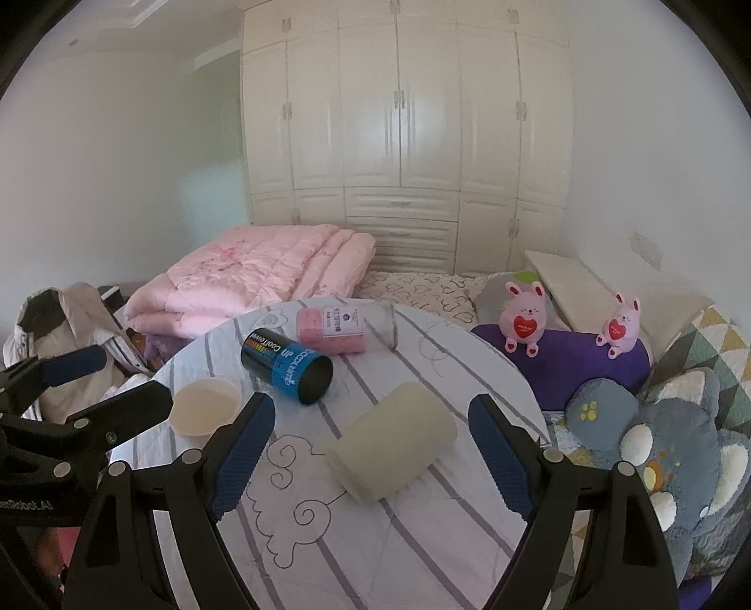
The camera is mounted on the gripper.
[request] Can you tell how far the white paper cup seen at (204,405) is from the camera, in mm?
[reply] 213
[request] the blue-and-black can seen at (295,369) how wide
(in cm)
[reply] 5.7
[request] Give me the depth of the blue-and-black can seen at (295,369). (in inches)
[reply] 11.9
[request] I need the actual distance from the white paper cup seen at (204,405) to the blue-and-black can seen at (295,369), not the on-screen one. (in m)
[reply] 0.111
